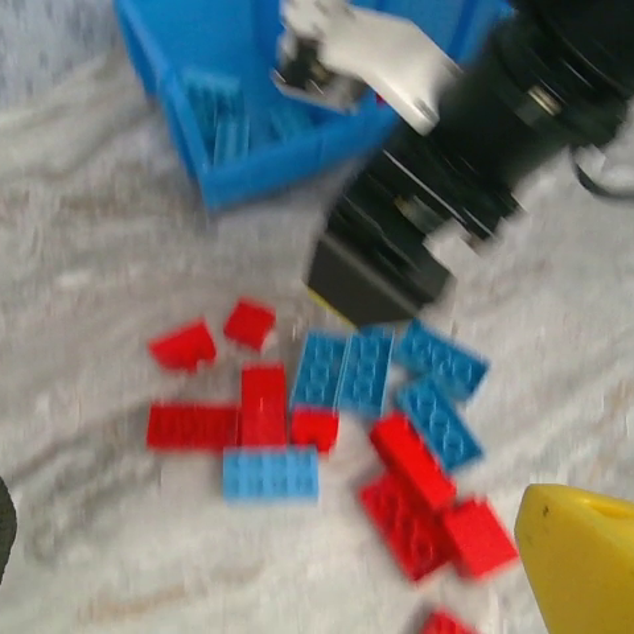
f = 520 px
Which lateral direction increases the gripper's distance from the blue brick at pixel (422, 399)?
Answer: left
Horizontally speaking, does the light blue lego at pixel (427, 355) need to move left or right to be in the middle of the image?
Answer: left
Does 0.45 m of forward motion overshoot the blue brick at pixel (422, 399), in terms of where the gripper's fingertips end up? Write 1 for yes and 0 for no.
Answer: 1
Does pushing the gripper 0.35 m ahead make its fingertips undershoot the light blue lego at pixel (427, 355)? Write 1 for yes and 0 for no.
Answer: 0
